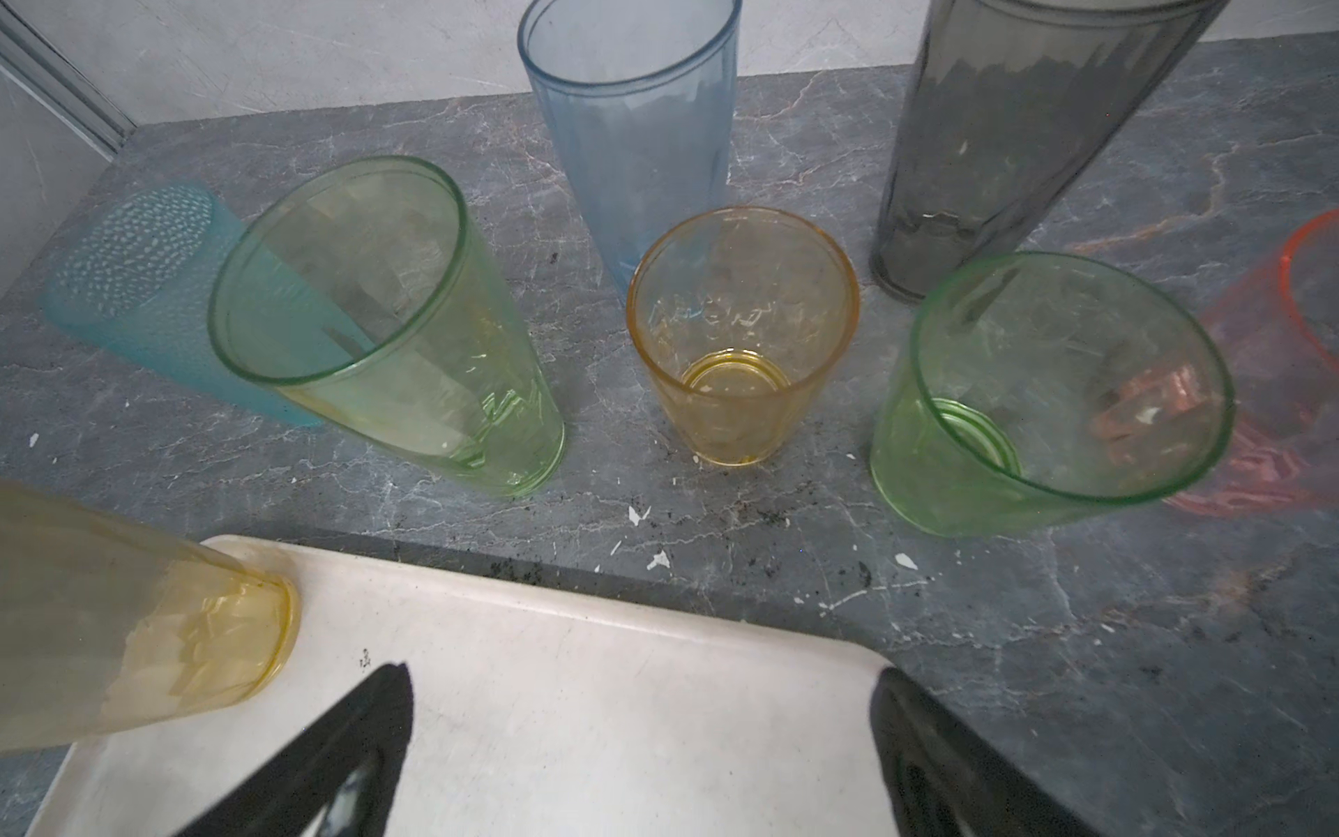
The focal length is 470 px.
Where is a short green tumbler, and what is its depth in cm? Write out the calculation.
Location: (429, 347)
Edge pixels: (356, 433), (467, 211)
Size in the image = sqrt((467 - 356)**2 + (433 - 211)**2) = 248 px
Actual size ~ 7.2 cm
Distance from the camera = focal length * actual size / size in the image = 470 * 7.2 / 248 = 13.6 cm
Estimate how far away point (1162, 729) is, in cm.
17.4
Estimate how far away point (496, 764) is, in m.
0.20
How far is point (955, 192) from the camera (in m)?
0.20
